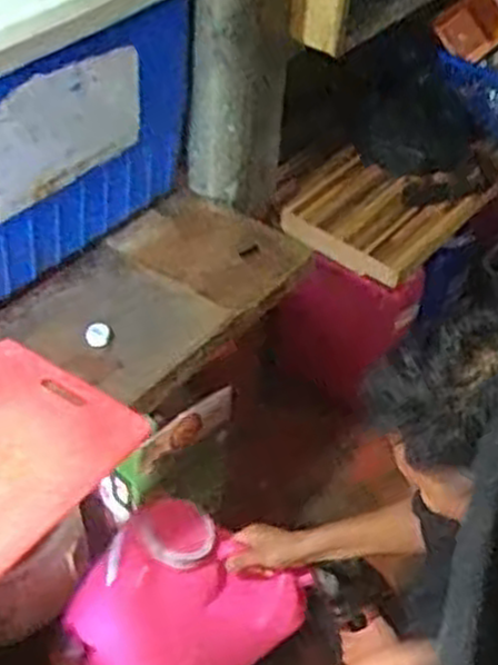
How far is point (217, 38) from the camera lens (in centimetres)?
143.5

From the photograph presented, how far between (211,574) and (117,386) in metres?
0.351

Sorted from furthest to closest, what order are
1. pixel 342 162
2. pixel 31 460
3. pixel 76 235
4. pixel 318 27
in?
pixel 342 162
pixel 318 27
pixel 76 235
pixel 31 460

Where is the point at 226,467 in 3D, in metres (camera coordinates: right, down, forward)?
(-0.047, 0.284, 1.794)

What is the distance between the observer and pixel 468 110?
1.948 m

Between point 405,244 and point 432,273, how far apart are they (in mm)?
417

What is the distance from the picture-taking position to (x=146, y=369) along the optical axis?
1236mm

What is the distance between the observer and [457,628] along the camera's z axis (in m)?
0.374

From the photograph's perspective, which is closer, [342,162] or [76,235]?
[76,235]

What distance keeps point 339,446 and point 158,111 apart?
0.745 metres

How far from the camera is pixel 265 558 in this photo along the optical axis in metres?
1.327

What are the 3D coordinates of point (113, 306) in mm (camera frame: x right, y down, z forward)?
(-203, -35, 1334)

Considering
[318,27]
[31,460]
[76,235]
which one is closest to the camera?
[31,460]

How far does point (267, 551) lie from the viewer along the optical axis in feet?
4.360

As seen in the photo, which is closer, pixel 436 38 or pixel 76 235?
pixel 76 235

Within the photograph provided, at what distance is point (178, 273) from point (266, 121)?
0.352 m

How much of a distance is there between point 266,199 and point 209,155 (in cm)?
37.2

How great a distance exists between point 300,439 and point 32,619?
0.638 m

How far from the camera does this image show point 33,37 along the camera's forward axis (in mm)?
1114

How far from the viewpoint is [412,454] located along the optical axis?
92.6 cm

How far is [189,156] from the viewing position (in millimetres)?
1545

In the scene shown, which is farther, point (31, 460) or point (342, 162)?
point (342, 162)

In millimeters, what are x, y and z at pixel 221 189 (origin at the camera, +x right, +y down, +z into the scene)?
(-47, -241, 1566)
